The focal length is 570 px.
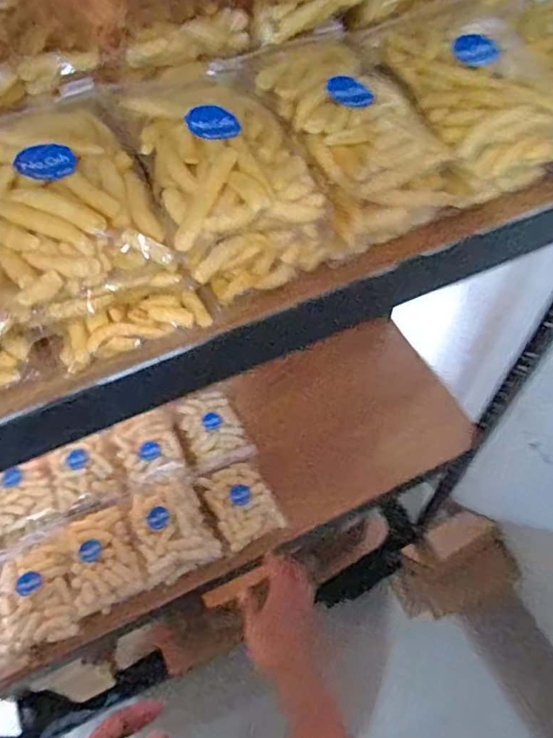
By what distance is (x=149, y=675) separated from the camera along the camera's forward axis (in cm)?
114.5

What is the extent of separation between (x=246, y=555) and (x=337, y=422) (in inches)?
9.63

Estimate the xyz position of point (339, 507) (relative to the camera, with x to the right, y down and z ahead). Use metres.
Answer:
(0.091, 0.198, 0.812)

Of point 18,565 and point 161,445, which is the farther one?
point 161,445

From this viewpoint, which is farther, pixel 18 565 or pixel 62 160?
pixel 18 565

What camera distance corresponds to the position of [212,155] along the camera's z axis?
11.80 inches

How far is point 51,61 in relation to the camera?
1.021 ft

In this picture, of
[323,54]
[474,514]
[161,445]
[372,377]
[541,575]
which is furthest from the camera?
[474,514]

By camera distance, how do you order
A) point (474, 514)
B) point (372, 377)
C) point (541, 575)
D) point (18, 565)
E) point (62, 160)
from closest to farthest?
point (62, 160), point (18, 565), point (372, 377), point (541, 575), point (474, 514)

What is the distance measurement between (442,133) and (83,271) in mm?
228

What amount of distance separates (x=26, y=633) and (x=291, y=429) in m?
0.434

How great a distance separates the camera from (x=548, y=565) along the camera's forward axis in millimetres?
1193

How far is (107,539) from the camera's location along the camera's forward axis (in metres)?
0.737

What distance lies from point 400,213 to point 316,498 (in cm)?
55.7

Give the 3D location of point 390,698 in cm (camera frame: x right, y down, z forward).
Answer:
(29.2, 84.5, 146.0)

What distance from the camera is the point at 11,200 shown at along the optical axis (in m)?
0.278

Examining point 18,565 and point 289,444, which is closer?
point 18,565

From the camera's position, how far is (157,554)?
2.355 feet

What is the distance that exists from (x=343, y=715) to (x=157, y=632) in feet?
1.481

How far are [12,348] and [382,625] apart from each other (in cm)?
117.1

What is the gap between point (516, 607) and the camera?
126.6 cm

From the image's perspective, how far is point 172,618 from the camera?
1164 millimetres

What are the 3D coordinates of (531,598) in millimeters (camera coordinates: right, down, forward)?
(560, 505, 1236)
